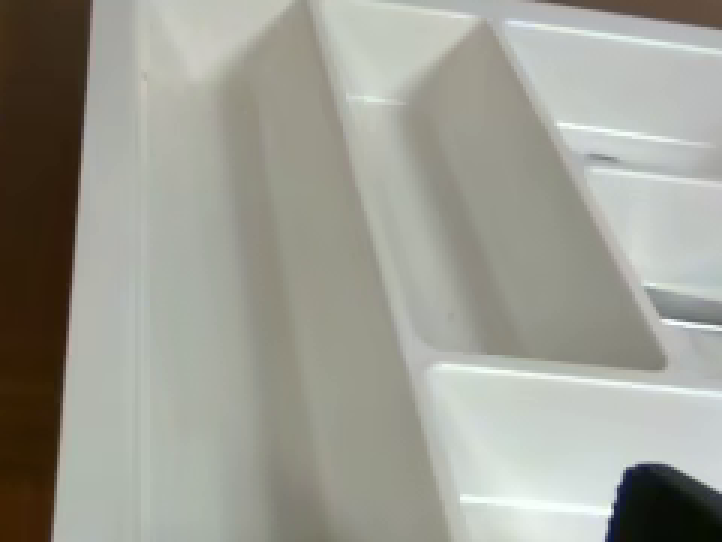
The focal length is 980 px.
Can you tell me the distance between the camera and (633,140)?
19.45 inches

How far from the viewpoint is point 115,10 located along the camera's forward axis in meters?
0.36

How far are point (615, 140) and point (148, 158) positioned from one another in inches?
8.98

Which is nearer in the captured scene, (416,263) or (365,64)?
(416,263)

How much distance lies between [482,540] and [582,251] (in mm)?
108

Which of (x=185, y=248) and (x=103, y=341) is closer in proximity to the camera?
(x=103, y=341)

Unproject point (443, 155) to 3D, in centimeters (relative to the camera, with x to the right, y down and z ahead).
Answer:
(3.4, -5.1, 44.3)

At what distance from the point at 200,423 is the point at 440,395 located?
0.244 feet

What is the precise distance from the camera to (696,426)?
0.995 feet

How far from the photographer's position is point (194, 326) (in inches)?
12.99

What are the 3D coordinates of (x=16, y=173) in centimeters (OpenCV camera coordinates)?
(-12.9, -3.6, 35.1)

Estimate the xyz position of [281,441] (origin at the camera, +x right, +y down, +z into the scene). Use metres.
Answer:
(-0.026, 0.052, 0.308)

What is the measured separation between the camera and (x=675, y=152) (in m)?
0.50

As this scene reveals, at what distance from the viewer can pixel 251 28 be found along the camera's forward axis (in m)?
0.42

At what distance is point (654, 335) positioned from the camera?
0.32 metres

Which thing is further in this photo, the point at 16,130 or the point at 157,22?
the point at 157,22

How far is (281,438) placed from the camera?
309 millimetres

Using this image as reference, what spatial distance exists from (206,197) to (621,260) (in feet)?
0.49

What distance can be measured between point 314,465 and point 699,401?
0.355ft

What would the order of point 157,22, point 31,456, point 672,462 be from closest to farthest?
1. point 31,456
2. point 672,462
3. point 157,22

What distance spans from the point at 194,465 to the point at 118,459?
0.07 m

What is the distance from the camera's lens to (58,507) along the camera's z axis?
204mm

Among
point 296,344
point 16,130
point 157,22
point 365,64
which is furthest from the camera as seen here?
point 365,64
